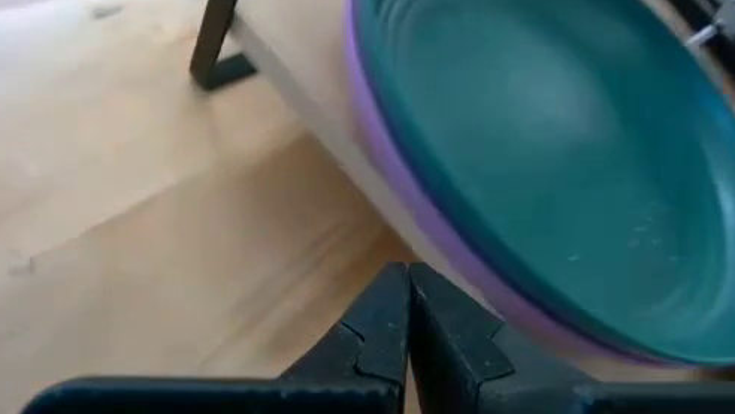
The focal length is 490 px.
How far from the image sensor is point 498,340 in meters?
0.069

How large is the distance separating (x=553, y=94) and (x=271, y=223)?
131 mm

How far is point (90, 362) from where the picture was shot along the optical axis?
0.137m

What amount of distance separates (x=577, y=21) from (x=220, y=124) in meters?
0.172

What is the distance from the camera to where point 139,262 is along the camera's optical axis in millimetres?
155

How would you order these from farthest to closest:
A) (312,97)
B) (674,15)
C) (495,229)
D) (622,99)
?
1. (674,15)
2. (622,99)
3. (312,97)
4. (495,229)

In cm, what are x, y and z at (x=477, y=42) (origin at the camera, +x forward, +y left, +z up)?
(19.7, -4.5, 6.7)

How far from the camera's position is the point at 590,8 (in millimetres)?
230

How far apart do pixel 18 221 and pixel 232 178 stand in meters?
0.068

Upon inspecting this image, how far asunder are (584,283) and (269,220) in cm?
11.5

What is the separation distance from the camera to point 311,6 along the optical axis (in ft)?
0.569

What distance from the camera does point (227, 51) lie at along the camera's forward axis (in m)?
0.203

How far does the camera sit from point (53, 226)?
0.147 metres

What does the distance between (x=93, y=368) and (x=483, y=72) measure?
0.168m

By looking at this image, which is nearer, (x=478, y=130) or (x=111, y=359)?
(x=111, y=359)

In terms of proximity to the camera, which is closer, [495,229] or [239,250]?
[495,229]

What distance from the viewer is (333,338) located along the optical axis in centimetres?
6.9

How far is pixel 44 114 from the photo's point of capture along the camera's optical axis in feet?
0.524

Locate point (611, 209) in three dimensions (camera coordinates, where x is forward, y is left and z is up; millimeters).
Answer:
(192, -97, -1)

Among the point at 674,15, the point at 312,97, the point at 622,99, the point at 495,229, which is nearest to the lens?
the point at 495,229

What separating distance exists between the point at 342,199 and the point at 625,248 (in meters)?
0.112

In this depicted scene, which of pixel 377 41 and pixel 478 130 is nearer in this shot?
pixel 377 41

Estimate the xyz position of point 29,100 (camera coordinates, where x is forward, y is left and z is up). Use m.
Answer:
(0.159, 0.113, 0.035)
